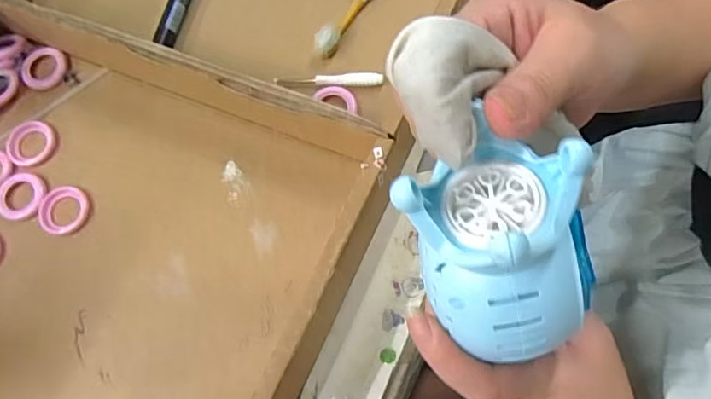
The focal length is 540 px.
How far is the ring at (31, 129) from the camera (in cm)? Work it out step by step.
Opposite edges: (5, 144), (57, 144)
True span ≈ 4.0 cm
Span in pixels = 57 - 5 = 52 px
Depth = focal length · true span / span in pixels = 540 · 4.0 / 52 = 41.5 cm
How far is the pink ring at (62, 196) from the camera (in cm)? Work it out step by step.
Opposite edges: (37, 210), (91, 210)
True span ≈ 4.0 cm
Span in pixels = 91 - 37 = 54 px
Depth = focal length · true span / span in pixels = 540 · 4.0 / 54 = 40.0 cm
